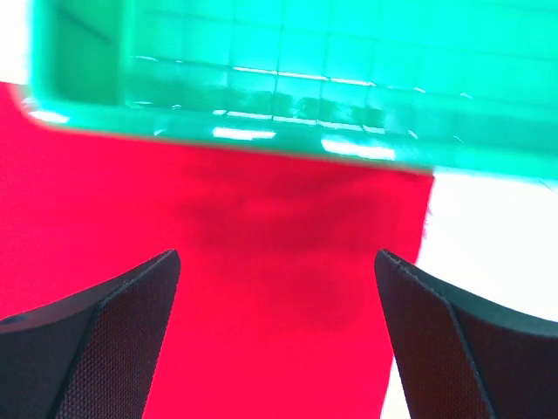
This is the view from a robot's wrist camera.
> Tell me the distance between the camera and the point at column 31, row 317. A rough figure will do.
0.08 meters
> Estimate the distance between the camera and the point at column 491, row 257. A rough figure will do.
0.21 meters
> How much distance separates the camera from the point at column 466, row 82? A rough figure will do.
0.20 meters
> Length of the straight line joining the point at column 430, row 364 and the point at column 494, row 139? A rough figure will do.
0.16 meters
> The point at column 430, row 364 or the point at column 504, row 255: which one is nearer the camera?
the point at column 430, row 364
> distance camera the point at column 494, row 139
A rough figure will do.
0.20 meters
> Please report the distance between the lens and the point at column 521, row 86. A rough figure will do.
0.20 meters
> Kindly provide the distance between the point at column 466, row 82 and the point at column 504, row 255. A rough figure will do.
0.11 meters
